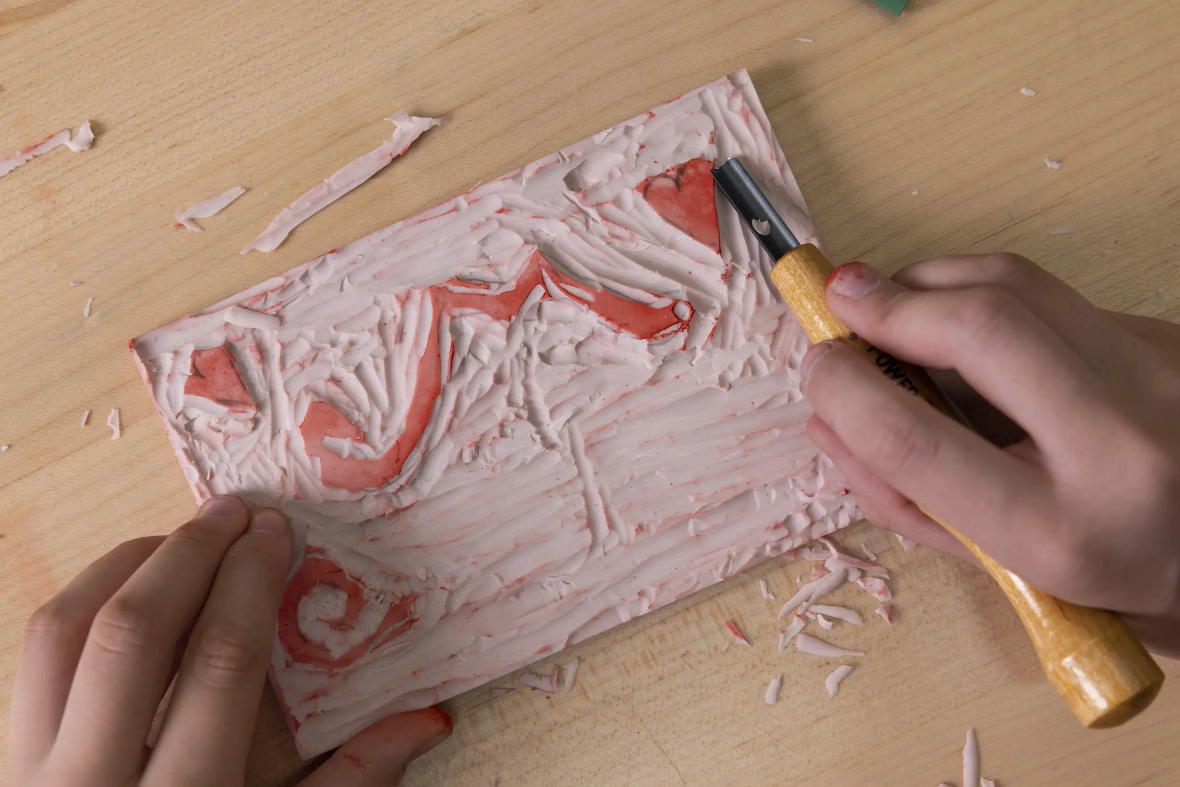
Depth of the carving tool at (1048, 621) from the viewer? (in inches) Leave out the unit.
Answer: 9.4
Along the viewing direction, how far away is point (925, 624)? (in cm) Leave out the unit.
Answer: 30.8
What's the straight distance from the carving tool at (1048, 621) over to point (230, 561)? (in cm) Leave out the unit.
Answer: 22.0
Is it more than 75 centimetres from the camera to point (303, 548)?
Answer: No
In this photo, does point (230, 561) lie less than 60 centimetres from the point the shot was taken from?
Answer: Yes
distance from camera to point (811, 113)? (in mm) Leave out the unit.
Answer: 322
